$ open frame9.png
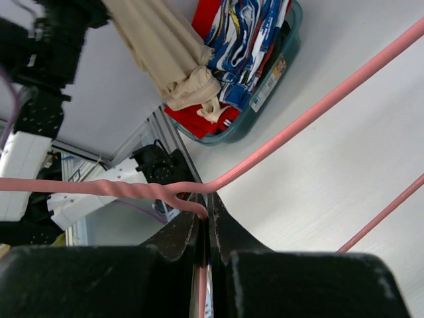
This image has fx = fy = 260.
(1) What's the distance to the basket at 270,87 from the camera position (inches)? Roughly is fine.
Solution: About 22 inches.
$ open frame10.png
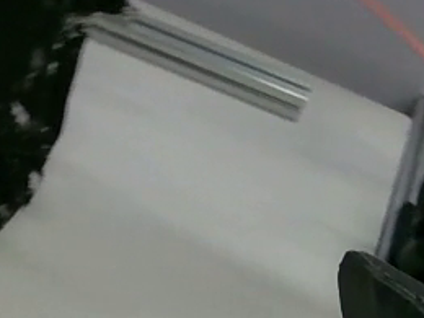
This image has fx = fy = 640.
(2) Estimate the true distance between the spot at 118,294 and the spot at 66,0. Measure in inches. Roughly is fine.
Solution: About 11 inches.
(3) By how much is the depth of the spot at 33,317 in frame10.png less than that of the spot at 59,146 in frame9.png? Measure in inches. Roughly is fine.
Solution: 8 inches.
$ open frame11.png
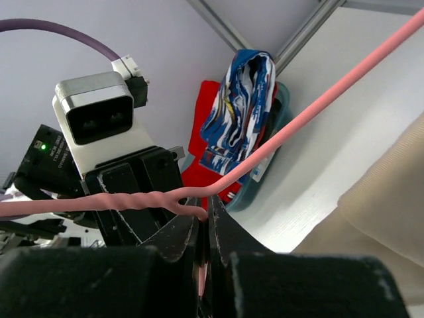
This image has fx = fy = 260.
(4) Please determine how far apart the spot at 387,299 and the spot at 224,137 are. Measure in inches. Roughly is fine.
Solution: About 21 inches.
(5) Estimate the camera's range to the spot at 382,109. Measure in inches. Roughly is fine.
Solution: About 20 inches.
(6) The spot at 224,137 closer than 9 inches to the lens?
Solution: No.
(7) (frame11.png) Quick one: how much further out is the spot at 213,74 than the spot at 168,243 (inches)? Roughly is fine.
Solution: About 27 inches.
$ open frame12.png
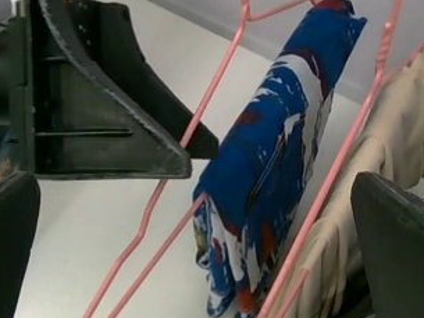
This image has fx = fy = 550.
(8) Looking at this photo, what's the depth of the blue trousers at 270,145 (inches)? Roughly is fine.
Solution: About 18 inches.
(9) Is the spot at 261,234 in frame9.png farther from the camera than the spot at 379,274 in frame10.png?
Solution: Yes.
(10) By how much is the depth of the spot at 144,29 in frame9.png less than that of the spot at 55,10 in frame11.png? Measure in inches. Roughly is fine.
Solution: 4 inches.
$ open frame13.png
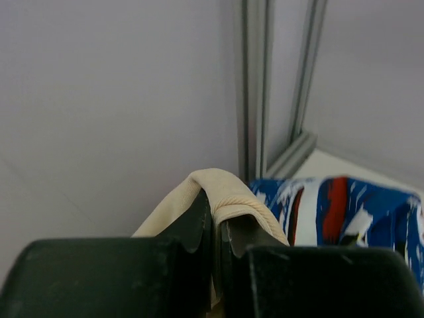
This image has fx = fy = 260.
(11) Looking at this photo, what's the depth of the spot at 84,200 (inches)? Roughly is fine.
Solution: About 11 inches.
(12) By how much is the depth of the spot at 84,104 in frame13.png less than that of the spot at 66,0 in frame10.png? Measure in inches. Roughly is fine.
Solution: 9 inches.
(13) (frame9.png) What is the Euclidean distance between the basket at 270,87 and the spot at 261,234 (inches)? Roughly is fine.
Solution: About 12 inches.
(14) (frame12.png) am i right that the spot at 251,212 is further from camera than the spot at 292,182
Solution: No.
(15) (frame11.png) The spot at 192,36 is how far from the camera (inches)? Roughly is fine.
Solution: About 27 inches.
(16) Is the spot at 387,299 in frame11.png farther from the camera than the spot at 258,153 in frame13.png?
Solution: No.
